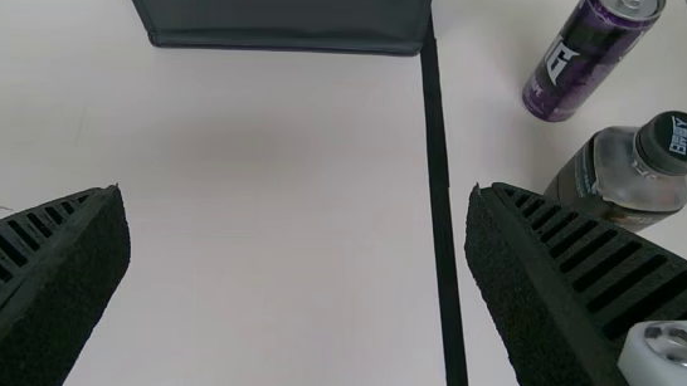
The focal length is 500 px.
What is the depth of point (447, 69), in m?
0.528
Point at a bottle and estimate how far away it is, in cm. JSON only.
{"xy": [627, 176], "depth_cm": 33.5}
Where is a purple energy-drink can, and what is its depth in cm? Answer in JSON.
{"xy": [622, 4], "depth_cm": 37.5}
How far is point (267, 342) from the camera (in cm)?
40.8
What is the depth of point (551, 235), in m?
0.093
